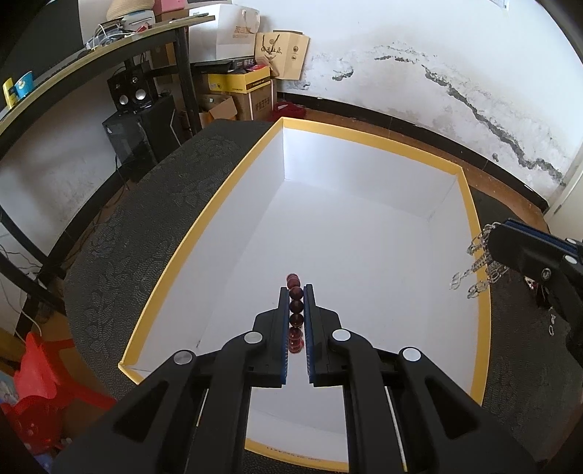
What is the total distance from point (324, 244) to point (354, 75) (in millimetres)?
1417

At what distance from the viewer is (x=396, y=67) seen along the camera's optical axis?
38.60 inches

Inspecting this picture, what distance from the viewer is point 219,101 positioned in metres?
1.002

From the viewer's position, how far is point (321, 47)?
3.482 ft

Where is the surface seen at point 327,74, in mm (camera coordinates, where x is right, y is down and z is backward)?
(239, -1087, -1211)

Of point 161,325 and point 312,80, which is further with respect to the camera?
point 312,80

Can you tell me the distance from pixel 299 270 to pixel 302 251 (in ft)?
0.085

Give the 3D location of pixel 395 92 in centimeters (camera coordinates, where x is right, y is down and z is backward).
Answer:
(66.8, -92.9, -112.2)

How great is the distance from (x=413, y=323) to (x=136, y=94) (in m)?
1.100

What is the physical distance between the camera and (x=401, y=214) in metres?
0.304

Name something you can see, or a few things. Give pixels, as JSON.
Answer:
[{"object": "chain", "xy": [476, 263]}, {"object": "dark red bead bracelet", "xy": [295, 314]}]

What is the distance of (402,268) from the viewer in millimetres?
256

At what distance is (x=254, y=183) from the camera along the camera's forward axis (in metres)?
0.243

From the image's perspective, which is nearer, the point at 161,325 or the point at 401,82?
the point at 161,325

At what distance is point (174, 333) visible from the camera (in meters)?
0.158

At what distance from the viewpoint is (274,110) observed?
1284 mm

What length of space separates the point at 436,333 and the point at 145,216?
0.427 metres

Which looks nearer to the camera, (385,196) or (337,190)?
(385,196)
